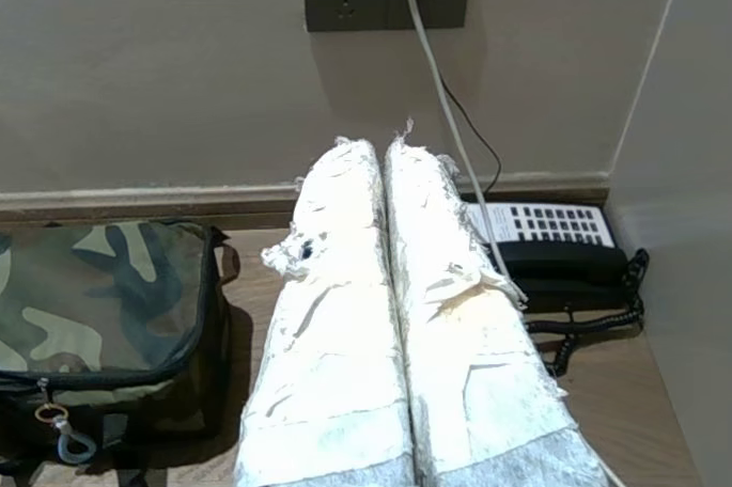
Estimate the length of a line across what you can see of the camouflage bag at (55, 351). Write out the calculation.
Physical span ≈ 25.0 cm
Edge pixels: (52, 455), (59, 224)
Span in the image = sqrt((59 - 52)^2 + (455 - 224)^2) = 231 px
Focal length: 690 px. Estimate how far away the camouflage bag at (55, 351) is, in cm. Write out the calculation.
Depth = focal length * physical span / span in the image = 690 * 25.0 / 231 = 74.7 cm
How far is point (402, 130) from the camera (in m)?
0.880
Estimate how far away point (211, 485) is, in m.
0.750
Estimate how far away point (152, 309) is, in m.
0.707
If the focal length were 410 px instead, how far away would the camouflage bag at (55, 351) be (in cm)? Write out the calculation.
Depth = focal length * physical span / span in the image = 410 * 25.0 / 231 = 44.4 cm
